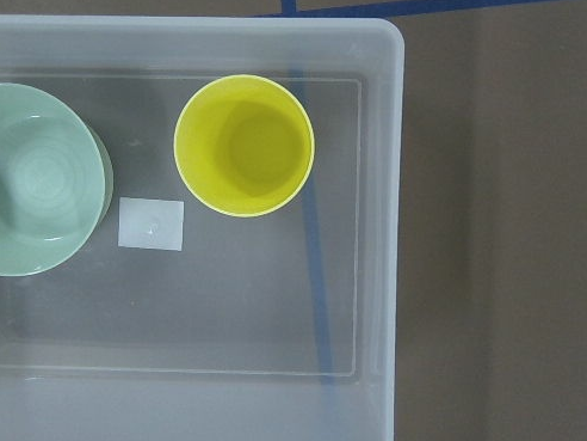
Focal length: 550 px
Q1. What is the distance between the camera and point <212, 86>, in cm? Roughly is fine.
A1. 30

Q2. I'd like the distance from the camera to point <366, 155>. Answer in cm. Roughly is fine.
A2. 38

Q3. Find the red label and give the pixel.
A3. Red label not found

